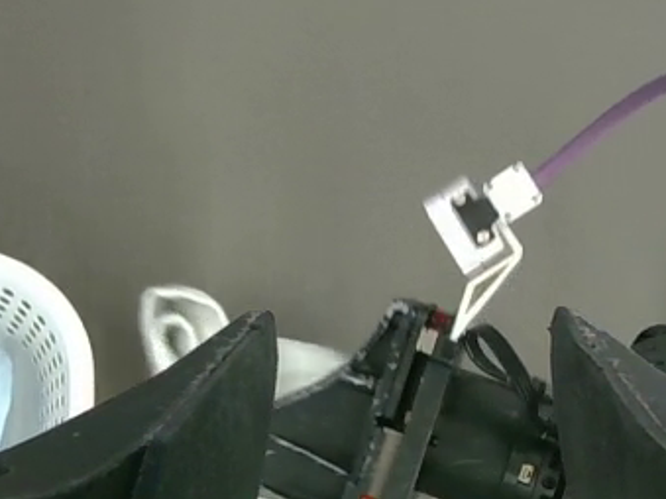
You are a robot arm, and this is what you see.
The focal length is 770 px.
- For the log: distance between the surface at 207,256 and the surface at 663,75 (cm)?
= 55.0
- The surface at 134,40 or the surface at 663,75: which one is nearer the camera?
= surface at 134,40
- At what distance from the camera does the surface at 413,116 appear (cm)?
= 66.7
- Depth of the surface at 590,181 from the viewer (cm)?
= 72.1
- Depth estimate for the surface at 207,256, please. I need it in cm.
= 56.3
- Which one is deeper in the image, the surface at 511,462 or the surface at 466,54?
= surface at 466,54
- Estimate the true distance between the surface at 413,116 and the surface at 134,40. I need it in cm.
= 23.6
